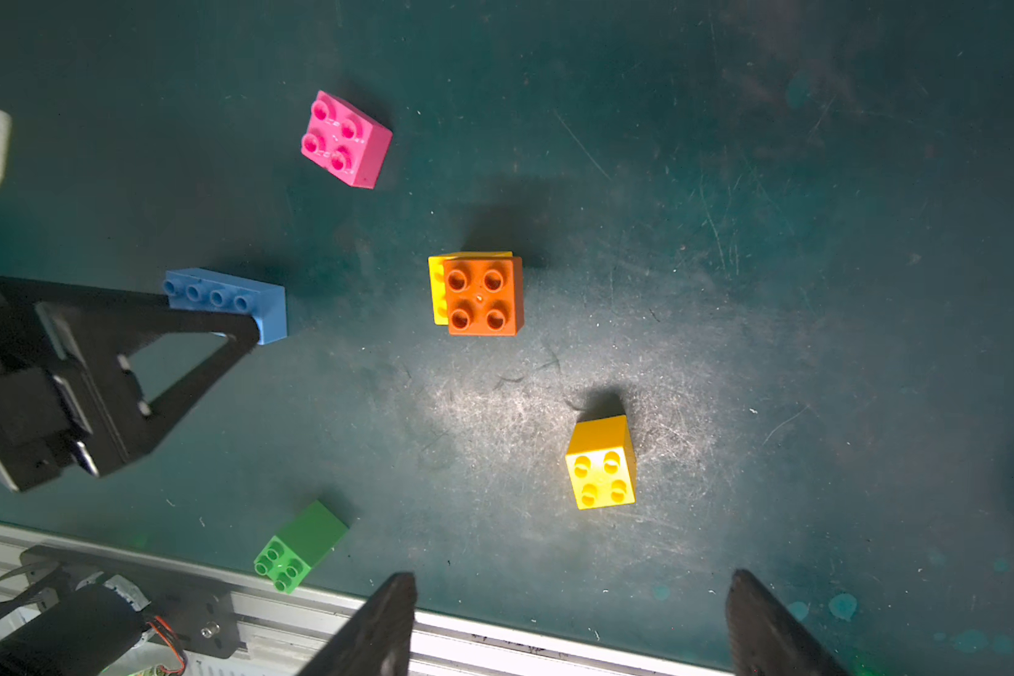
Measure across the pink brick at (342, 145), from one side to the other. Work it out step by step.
Physical size ≈ 3.3 cm
Edge pixels: (330, 172), (359, 111)
Size in the image = √((359 − 330)² + (172 − 111)²) = 68 px
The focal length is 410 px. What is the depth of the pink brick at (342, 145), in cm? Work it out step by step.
Distance = focal length × physical size ÷ size in the image = 410 × 3.3 ÷ 68 = 19.9 cm
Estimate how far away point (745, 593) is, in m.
0.087
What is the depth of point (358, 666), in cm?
7.2
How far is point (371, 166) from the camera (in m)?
0.227
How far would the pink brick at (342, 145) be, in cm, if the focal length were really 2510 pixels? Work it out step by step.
Distance = focal length × physical size ÷ size in the image = 2510 × 3.3 ÷ 68 = 121.8 cm
